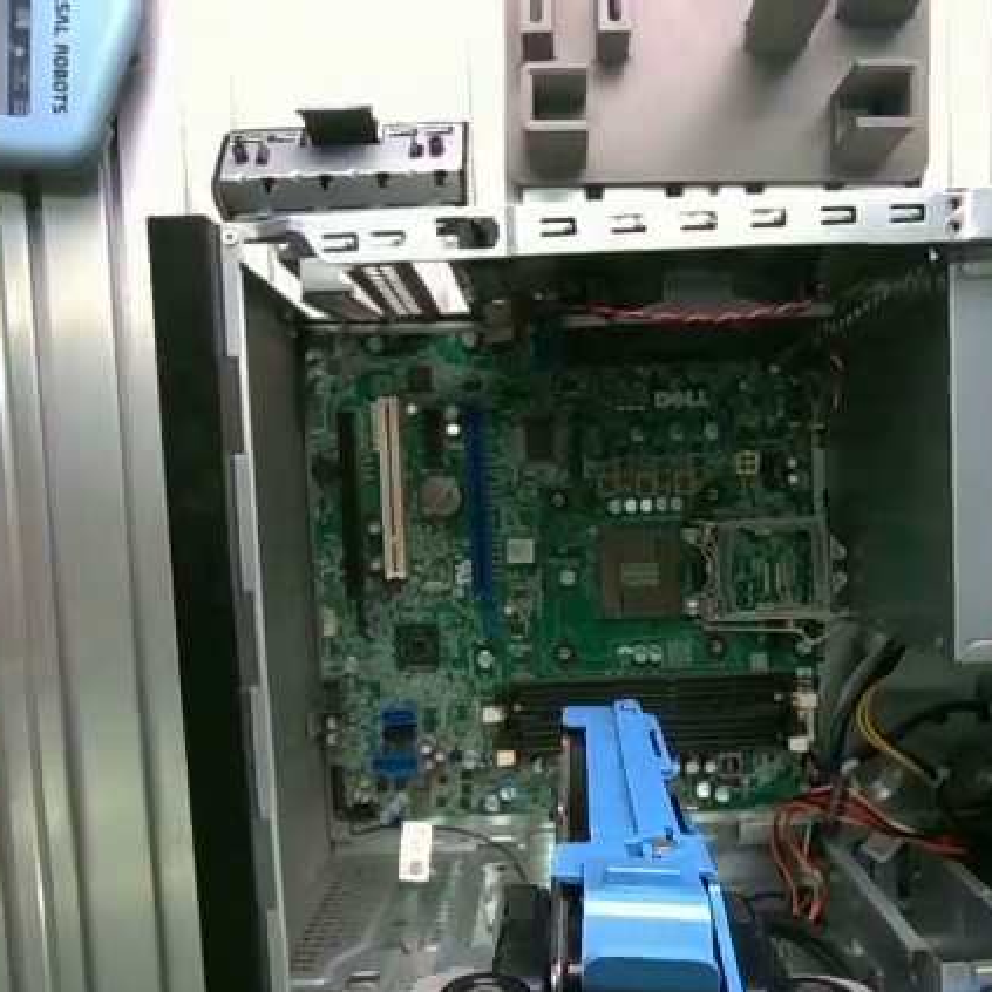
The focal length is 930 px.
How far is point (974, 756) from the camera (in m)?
0.466
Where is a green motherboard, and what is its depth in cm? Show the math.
Location: (545, 533)
Edge pixels: (318, 579), (827, 563)
Size in the image = √((827 − 318)² + (579 − 563)²) = 509 px
Actual size ≈ 24.3 cm
Distance = focal length × actual size ÷ size in the image = 930 × 24.3 ÷ 509 = 44.4 cm
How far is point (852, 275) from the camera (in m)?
0.331
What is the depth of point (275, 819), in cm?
30.7
